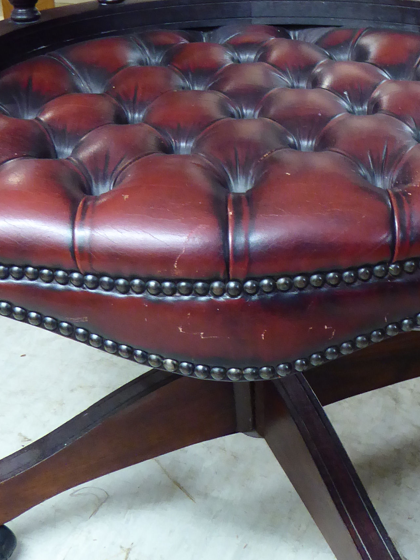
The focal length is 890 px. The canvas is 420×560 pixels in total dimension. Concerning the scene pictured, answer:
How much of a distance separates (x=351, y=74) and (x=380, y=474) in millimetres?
470

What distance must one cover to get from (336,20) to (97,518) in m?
0.65

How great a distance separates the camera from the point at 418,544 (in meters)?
0.97

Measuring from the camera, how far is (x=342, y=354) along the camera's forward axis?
0.67 metres

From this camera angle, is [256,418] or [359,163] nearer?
[359,163]

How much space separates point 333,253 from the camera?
23.7 inches

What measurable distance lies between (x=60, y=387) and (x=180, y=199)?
0.67 metres

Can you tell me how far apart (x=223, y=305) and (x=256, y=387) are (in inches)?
13.1

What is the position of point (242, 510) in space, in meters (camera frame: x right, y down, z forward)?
(0.04, 0.25, 1.03)

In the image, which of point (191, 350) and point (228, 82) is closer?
point (191, 350)

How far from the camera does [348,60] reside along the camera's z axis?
0.97 metres

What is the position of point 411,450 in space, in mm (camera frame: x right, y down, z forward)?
(243, 202, 1097)

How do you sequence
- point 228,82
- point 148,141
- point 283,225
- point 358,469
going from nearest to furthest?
point 283,225, point 148,141, point 228,82, point 358,469

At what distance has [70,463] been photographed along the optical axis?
953mm

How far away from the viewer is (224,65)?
3.15 ft

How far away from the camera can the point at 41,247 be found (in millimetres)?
636

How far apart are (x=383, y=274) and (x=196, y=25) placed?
23.8 inches

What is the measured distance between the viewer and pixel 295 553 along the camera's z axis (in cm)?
97

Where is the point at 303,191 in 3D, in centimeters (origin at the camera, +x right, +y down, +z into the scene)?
(7, -6, 62)

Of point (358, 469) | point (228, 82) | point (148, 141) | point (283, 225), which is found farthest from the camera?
point (358, 469)

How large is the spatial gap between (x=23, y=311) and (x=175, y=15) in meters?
0.57

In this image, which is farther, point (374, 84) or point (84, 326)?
point (374, 84)

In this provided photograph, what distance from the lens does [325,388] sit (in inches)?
40.4
